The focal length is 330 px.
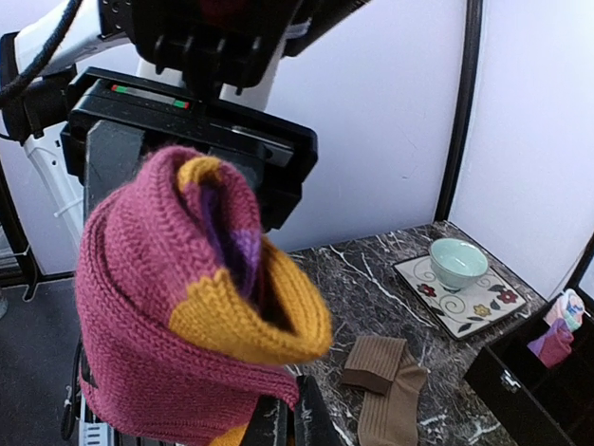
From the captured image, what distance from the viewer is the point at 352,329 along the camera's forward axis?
1.609ft

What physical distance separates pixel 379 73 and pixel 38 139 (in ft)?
1.968

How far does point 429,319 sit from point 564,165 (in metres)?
0.400

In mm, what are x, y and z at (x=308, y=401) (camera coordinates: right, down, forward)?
(3, 46, 75)

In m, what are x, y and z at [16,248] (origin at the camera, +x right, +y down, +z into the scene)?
(-0.551, 0.049, 0.473)

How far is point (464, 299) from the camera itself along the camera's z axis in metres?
0.534

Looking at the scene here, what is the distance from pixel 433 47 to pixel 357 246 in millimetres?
481

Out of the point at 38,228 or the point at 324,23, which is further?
the point at 38,228

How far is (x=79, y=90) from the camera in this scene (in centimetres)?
9.3

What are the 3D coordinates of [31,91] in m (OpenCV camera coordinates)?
(-0.291, -0.146, 0.255)

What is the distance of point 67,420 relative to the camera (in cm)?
29.8

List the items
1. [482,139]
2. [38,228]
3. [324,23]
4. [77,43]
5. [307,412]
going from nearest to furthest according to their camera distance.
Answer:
1. [307,412]
2. [324,23]
3. [77,43]
4. [38,228]
5. [482,139]

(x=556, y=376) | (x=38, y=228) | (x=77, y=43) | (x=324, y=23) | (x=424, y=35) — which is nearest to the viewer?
(x=324, y=23)

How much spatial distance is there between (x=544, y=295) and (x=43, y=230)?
3.410ft

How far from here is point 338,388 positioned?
15.63 inches

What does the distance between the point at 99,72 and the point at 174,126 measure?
0.042 m

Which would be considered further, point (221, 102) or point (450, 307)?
point (450, 307)

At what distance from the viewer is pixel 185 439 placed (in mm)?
91

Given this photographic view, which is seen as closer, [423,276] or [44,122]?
[44,122]

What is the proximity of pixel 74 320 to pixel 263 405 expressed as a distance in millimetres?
549

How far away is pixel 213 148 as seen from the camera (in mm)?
99

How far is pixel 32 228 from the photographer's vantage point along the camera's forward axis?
49.2 centimetres

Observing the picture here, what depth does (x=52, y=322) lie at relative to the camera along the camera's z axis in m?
0.442
